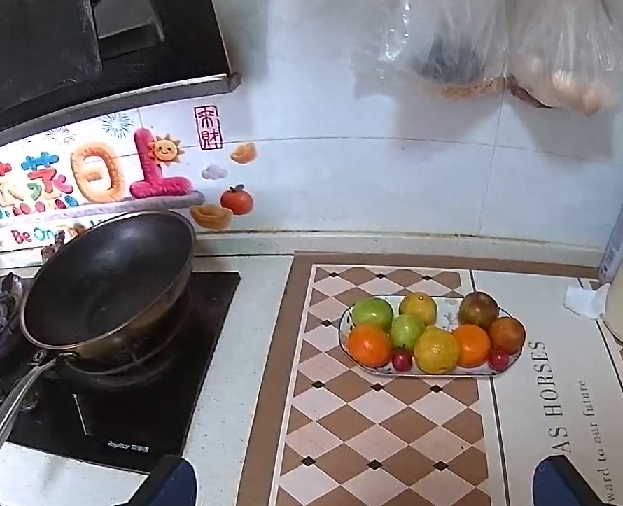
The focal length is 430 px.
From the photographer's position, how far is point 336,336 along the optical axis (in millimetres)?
666

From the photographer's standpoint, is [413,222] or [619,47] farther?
[413,222]

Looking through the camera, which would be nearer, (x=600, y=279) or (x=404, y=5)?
(x=404, y=5)

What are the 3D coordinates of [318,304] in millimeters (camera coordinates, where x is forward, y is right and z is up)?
(728, 11, -88)

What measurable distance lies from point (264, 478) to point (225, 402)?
0.14m

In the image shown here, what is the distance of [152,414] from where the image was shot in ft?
1.87

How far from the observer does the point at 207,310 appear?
737 millimetres

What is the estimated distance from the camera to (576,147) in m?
0.63

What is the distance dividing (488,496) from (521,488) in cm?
4.7

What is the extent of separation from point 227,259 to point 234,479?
0.46 metres

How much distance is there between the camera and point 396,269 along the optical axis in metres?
0.79

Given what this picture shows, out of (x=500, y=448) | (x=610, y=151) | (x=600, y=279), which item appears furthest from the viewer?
(x=600, y=279)

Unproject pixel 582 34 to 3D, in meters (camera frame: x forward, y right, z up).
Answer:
(0.442, 0.344, 0.319)

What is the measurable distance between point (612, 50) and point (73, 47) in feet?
2.23

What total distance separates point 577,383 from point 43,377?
909 mm

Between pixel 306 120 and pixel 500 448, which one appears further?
pixel 306 120

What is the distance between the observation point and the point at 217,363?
644 mm

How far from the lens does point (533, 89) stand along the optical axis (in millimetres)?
530

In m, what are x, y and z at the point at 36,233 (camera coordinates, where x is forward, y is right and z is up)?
(0.904, -0.677, 0.080)

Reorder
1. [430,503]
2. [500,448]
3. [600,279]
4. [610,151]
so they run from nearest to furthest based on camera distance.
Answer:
[430,503] < [500,448] < [610,151] < [600,279]

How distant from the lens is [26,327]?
54.4 centimetres

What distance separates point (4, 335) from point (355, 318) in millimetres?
714

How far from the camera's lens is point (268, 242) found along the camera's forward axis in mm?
842
